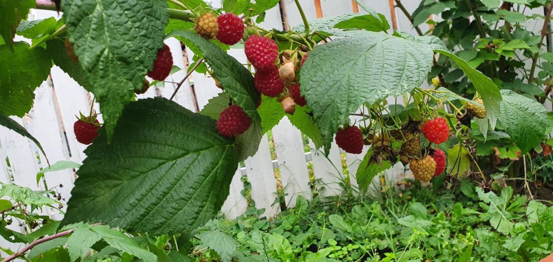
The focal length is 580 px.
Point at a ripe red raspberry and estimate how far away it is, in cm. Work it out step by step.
Pixel: (162, 64)
Opposite edges: (156, 80), (168, 46)
Apparent size = sqrt((168 - 156)**2 + (80 - 46)**2) = 36 px
Real size ~ 2.2 cm
Depth = focal length * real size / apparent size = 580 * 2.2 / 36 = 35.4 cm
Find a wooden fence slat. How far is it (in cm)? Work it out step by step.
Pixel: (291, 161)
Opposite edges: (284, 118), (294, 205)
Apparent size = sqrt((294 - 284)**2 + (205 - 118)**2) = 88 px
Real size ~ 31.6 cm
Depth = focal length * real size / apparent size = 580 * 31.6 / 88 = 208.3 cm
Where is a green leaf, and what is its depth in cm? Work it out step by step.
Pixel: (155, 171)
Opposite edges: (68, 202), (233, 145)
Apparent size = sqrt((233 - 68)**2 + (202 - 145)**2) = 175 px
Real size ~ 10.7 cm
Depth = focal length * real size / apparent size = 580 * 10.7 / 175 = 35.5 cm
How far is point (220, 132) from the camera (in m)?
0.385
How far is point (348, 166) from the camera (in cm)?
209.7
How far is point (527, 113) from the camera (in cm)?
53.8
